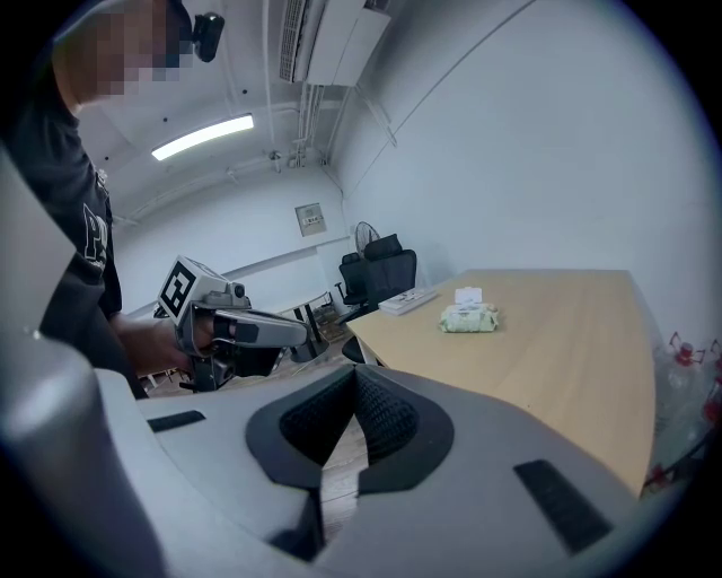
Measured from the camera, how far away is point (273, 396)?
6.3 centimetres

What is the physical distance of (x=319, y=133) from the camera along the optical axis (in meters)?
2.175

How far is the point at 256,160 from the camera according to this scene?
217.3cm

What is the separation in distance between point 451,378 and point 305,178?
3554 millimetres

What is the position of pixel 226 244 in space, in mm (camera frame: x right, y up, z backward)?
(-2281, 677, -2452)

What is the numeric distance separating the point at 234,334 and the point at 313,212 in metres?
3.198

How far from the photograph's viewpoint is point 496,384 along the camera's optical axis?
0.860ft

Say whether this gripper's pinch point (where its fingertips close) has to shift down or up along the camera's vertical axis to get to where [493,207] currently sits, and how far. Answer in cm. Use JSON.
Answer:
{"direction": "up", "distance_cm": 53.4}

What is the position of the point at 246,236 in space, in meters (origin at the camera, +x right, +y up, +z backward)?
(-1.939, 0.816, -2.571)

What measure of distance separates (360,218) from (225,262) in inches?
96.35

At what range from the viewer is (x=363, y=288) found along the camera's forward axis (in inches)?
109.04

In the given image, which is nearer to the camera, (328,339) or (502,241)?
(502,241)

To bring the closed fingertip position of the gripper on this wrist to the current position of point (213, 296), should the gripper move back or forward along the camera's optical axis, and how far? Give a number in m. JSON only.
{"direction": "forward", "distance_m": 0.053}

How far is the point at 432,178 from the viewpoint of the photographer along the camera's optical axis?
3.946ft

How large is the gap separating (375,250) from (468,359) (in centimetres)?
116.8

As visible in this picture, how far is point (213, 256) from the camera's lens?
2387 millimetres

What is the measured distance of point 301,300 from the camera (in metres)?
2.021

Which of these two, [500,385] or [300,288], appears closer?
[500,385]

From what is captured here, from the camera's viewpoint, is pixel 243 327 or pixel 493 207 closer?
pixel 243 327

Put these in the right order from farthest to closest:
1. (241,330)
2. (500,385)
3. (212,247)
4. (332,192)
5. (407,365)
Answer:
1. (332,192)
2. (212,247)
3. (407,365)
4. (500,385)
5. (241,330)

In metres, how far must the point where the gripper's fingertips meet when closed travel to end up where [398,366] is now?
0.391

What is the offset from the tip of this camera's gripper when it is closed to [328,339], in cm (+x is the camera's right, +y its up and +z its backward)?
(-45.9, -81.7, -245.2)

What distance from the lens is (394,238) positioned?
4.252 feet

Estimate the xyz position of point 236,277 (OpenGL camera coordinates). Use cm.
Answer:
(-212.6, 11.3, -257.9)

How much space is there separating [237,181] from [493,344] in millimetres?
3773

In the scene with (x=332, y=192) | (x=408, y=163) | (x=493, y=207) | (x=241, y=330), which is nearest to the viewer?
(x=241, y=330)

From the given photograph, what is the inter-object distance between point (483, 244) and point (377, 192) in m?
1.484
